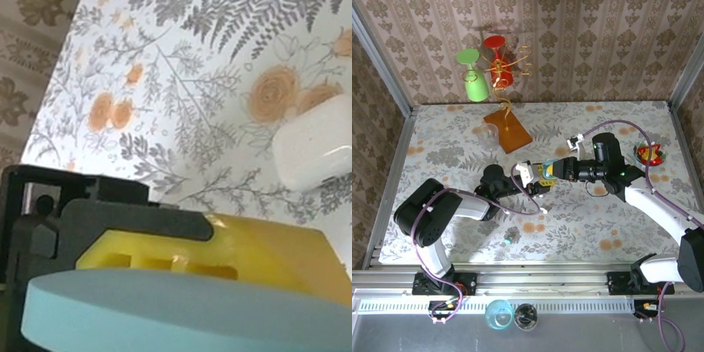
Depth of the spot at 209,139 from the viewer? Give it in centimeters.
41.6 centimeters
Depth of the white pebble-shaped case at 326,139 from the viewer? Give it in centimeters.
31.5 centimeters
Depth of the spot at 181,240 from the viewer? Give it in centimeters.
11.2 centimeters
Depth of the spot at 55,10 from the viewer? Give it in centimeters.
72.7 centimeters
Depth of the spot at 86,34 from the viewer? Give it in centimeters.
62.1 centimeters
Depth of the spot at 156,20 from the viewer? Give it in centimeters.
51.8 centimeters
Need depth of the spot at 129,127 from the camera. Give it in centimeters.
50.1 centimeters
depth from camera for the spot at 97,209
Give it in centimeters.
12.4 centimeters
